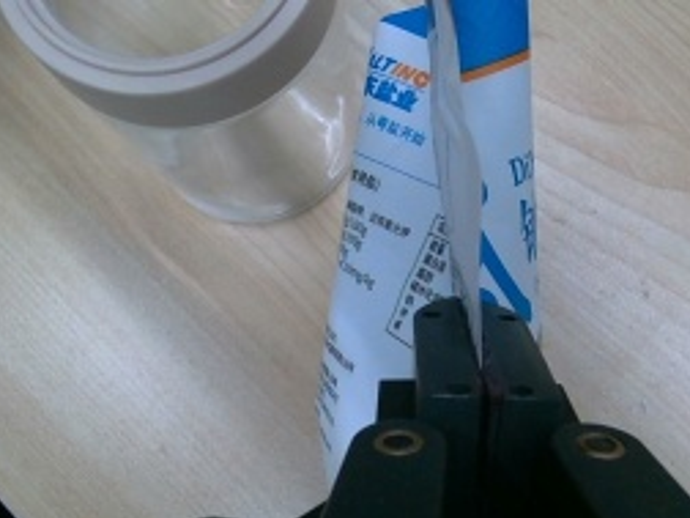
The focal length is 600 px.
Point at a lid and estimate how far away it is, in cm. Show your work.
Pixel: (193, 89)
Opposite edges: (42, 63), (308, 63)
Apparent span = 308 - 42 = 266 px
Actual span: about 6.0 cm
Depth = focal length * actual span / apparent span = 600 * 6.0 / 266 = 13.5 cm
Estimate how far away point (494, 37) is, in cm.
9.0
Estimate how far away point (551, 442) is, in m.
0.074
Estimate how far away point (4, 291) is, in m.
0.220
